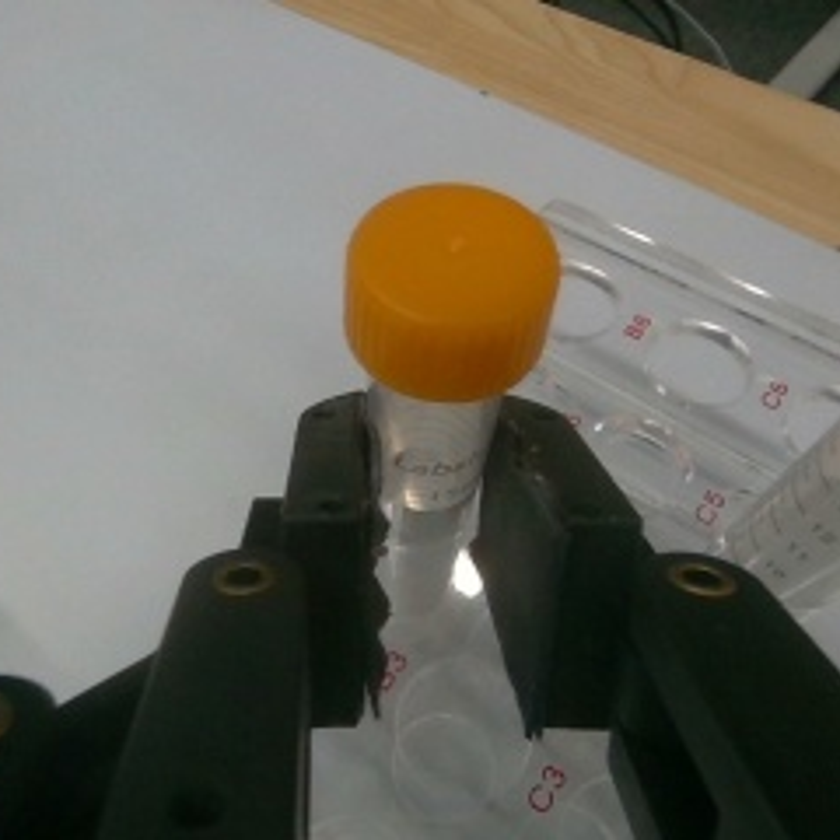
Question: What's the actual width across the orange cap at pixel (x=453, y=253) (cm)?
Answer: 1.6

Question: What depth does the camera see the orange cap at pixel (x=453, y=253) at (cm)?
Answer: 6.2

